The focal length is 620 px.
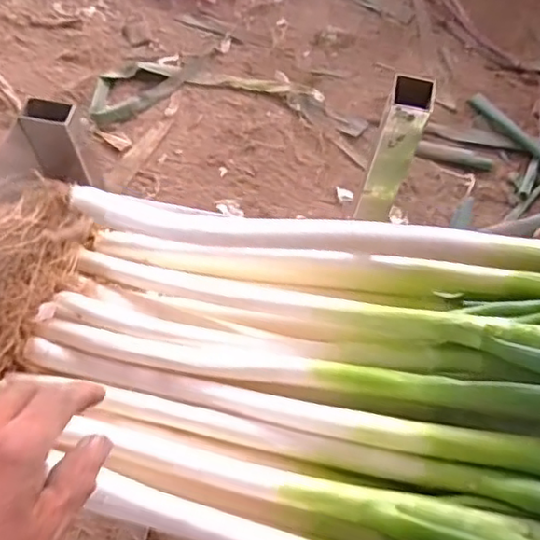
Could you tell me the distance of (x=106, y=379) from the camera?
0.473 m

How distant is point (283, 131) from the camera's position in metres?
0.843

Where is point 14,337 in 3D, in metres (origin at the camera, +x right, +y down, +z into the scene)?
(-0.187, 0.049, 0.453)

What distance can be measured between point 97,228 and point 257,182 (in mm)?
325

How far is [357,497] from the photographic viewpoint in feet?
1.402

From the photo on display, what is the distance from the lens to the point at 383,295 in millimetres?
522

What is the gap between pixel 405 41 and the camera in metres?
0.913

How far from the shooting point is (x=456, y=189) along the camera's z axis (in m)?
0.820

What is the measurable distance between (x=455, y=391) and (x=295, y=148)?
471 millimetres

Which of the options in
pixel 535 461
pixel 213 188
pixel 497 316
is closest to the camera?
pixel 535 461

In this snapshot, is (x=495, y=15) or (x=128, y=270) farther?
(x=495, y=15)

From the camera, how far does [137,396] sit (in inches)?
18.70

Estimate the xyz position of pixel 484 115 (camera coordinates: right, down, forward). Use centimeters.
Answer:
(29.4, -21.4, 85.7)

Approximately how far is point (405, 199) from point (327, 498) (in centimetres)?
47.0

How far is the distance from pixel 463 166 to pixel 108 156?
469 mm

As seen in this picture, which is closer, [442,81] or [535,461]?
[535,461]

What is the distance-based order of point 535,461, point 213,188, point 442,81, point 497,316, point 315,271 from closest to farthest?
1. point 535,461
2. point 497,316
3. point 315,271
4. point 213,188
5. point 442,81

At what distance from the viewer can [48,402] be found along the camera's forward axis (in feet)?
0.991

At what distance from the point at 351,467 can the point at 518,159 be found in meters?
0.550

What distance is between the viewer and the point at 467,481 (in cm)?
42.2

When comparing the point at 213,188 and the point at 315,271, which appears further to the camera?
the point at 213,188

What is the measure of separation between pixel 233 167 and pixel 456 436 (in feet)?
1.603

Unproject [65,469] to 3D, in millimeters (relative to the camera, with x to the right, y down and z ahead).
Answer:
(-96, 93, 295)
